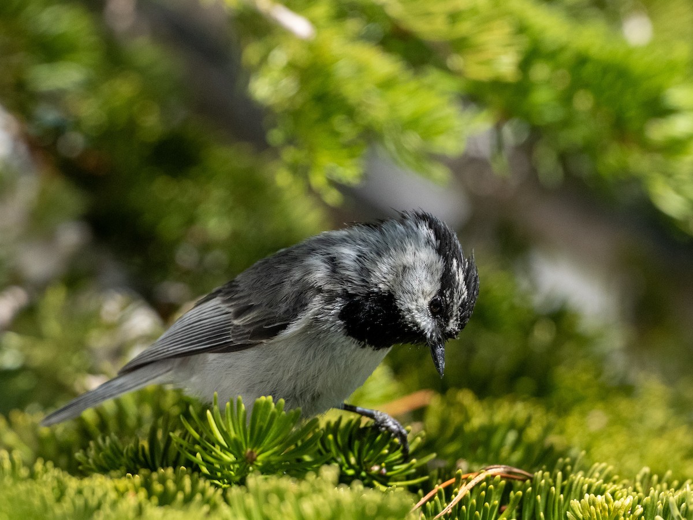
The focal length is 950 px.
the fir sprig at (x=250, y=441) range from camera: 20 cm
estimated depth of the bird at (x=312, y=321): 25 cm
lens-to-surface at (x=140, y=171) distance: 35 cm
sensor-to-surface at (x=122, y=167) distance: 35 cm
